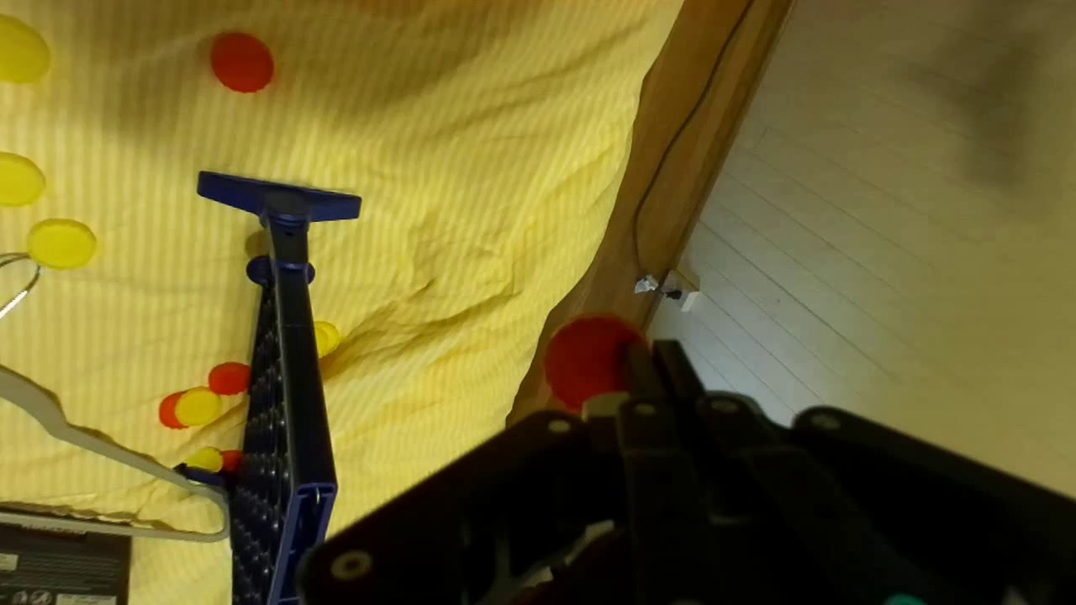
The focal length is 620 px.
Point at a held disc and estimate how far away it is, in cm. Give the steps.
Location: (588, 361)
Endpoints: (545, 378), (642, 336)
Size in the image = √((642 − 545)² + (378 − 336)²) = 106 px
True size ≈ 3.0 cm
Depth = focal length × true size / size in the image = 620 × 3.0 / 106 = 17.5 cm
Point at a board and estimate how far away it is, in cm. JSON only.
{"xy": [304, 396], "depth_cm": 28.0}
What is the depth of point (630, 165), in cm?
158.4
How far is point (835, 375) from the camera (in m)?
1.473
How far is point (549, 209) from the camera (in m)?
0.470
